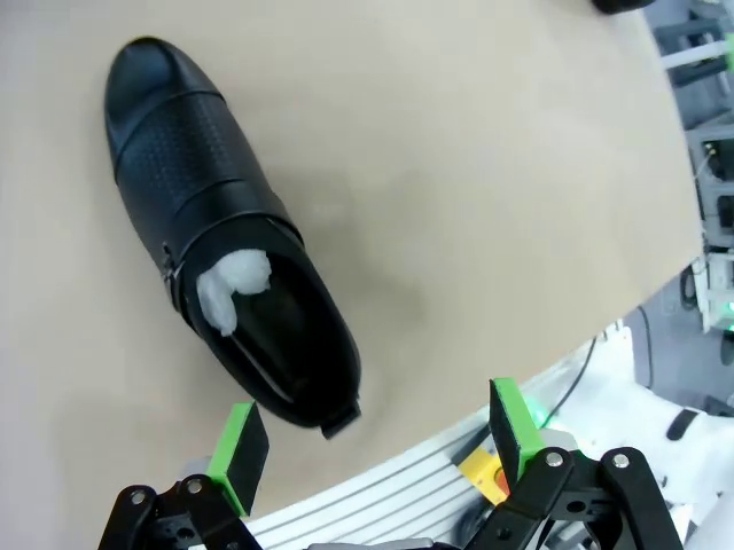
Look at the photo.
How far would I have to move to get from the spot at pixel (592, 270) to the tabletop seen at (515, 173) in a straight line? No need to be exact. Roughly 13 cm
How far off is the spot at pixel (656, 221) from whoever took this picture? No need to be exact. Roughly 40 cm
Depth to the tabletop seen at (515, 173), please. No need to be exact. Roughly 33 cm
